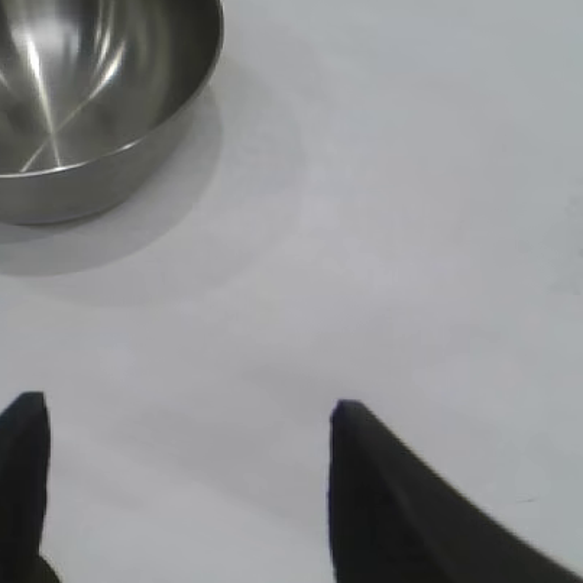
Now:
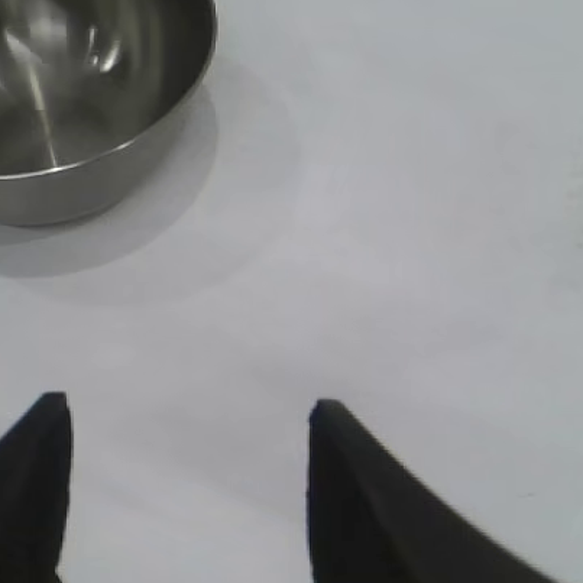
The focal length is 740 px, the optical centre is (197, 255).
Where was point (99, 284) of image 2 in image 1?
[100, 283]
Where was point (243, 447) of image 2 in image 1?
[243, 450]
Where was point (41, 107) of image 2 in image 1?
[45, 106]
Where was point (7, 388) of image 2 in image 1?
[7, 386]
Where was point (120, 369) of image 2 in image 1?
[121, 369]
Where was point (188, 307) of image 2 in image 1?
[190, 308]
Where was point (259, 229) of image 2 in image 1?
[262, 231]
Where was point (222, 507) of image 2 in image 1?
[220, 509]
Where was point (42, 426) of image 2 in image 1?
on the gripper
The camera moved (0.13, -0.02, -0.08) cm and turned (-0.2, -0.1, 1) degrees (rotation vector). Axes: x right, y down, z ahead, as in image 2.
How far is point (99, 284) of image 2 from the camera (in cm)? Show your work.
Same point in image 1: (100, 283)
Lens distortion: small
Without the rotation = (100, 283) rotated by (0.2, 0.1, -1) degrees = (102, 282)
Parallax in x = 102 - 99 = 3 px, too small to triangulate
Depth by eye ~ 29.9 cm
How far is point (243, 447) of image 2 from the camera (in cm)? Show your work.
Same point in image 1: (243, 450)
Lens distortion: small
Without the rotation = (243, 450) rotated by (0.2, 0.1, -1) degrees = (248, 446)
Parallax in x = 248 - 243 = 5 px, too small to triangulate
Depth by eye ~ 26.0 cm
